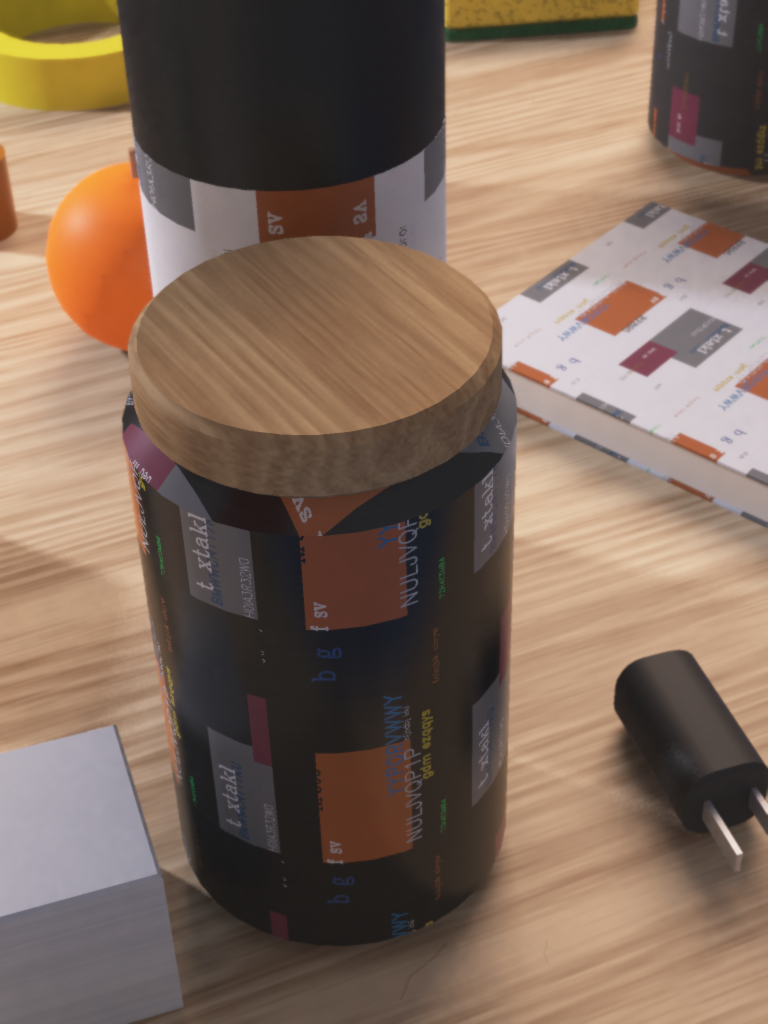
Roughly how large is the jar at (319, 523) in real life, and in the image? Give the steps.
Real span: about 16.4 cm
Opposite edges: (319, 236), (319, 944)
Apparent span = 944 - 236 = 708 px
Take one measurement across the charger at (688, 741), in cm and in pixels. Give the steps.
Real span: about 4.9 cm
Opposite edges: (635, 661), (742, 822)
Apparent span = sqrt((742 - 635)^2 + (822 - 661)^2) = 193 px
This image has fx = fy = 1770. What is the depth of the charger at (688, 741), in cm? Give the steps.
Distance from the camera = focal length * real span / apparent span = 1770 * 4.9 / 193 = 44.9 cm
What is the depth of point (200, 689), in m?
0.377
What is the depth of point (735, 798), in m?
0.441
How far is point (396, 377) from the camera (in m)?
0.341
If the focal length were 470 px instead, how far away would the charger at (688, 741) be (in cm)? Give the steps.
Distance from the camera = focal length * real span / apparent span = 470 * 4.9 / 193 = 11.9 cm
